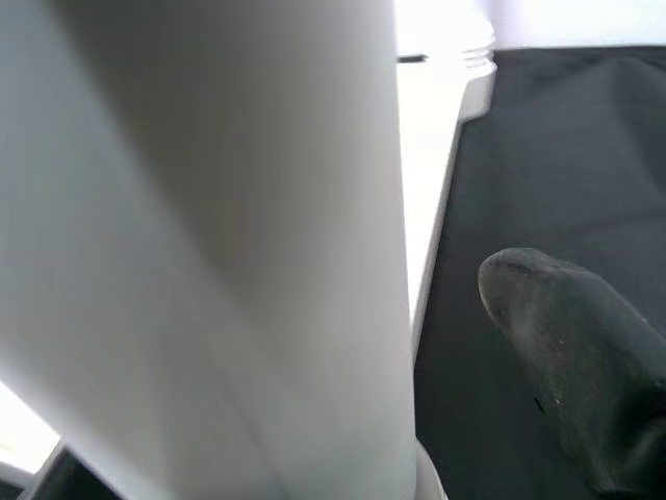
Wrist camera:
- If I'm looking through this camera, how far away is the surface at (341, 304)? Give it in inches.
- The camera is 3 inches from the surface at (341, 304).
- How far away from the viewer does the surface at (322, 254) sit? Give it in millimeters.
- It's roughly 66 millimeters from the lens.
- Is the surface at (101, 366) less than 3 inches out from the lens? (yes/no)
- yes
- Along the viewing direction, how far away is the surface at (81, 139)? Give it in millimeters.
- It's about 47 millimeters away.
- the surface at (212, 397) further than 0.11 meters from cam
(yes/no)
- no
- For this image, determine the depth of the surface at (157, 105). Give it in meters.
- About 0.05 meters.
